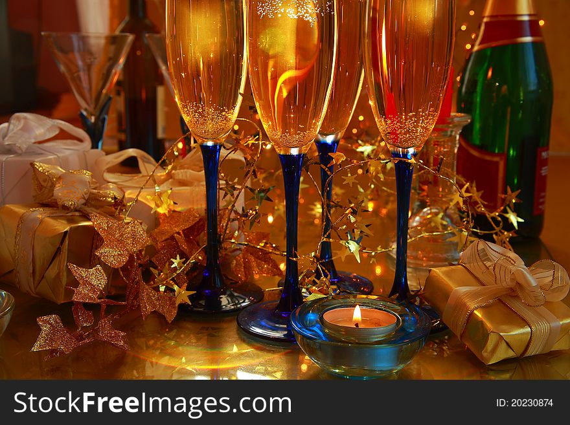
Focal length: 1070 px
Let me know the length of the small gift box near (160, 184).
A. 3.0cm
B. 10.5cm
C. 5.6cm
Answer: B
Distance between the white ribbon near (147, 165) and the small gift box near (160, 184) please
A. 8.9cm
B. 5.4cm
C. 3.2cm
Answer: B
What's your best estimate of how long the blue glass dish near (363, 352) is?
A. 15.4cm
B. 7.1cm
C. 33.4cm
Answer: B
